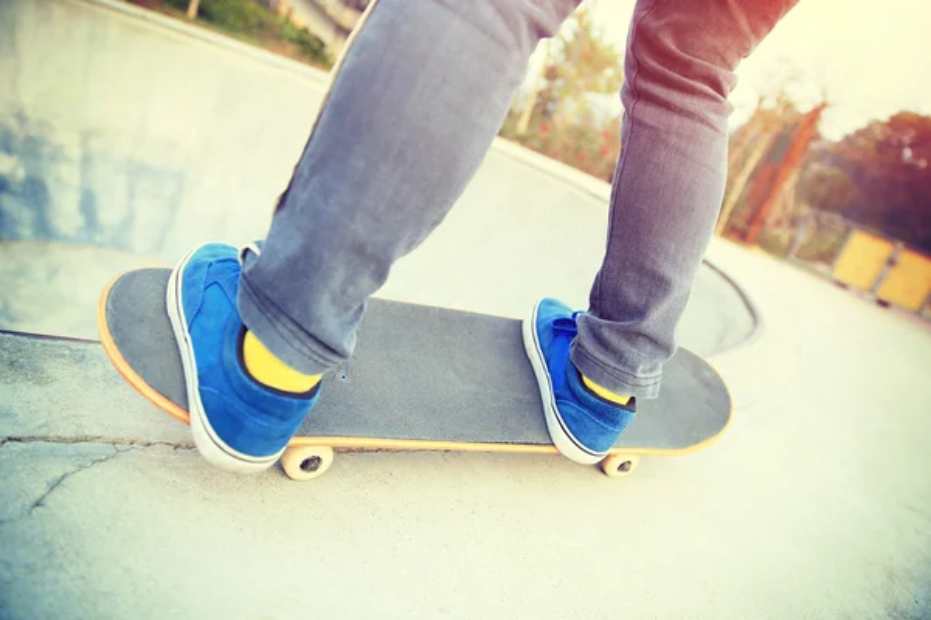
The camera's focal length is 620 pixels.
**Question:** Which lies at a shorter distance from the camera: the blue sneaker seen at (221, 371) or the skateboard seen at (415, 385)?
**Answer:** Closer: the blue sneaker

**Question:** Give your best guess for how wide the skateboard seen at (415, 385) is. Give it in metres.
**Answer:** My estimate is 0.201 metres.

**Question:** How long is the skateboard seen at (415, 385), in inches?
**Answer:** 34.1 inches, roughly.

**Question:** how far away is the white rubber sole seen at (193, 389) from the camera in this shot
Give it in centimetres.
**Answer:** Estimated at 64.2 centimetres.

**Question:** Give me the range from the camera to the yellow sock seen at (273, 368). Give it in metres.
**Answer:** About 0.612 metres from the camera.

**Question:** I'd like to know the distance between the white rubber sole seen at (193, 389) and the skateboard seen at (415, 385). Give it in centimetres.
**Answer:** Roughly 29.9 centimetres.

